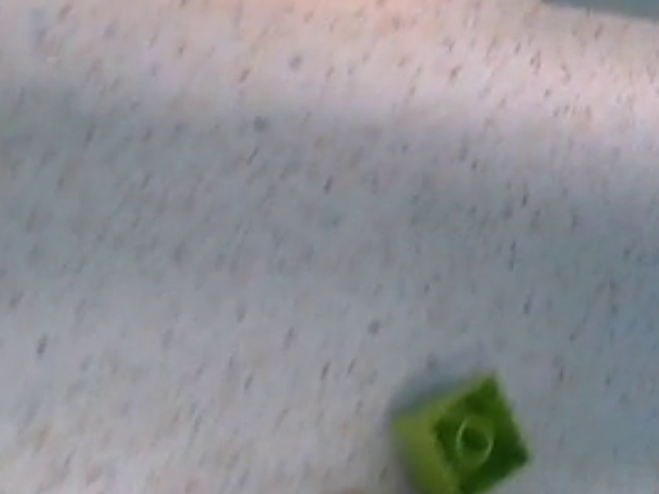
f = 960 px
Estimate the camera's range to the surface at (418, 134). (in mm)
335 millimeters
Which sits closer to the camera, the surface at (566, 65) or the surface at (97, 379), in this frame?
the surface at (97, 379)
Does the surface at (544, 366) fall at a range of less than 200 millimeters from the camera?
no
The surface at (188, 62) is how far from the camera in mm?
302 millimeters
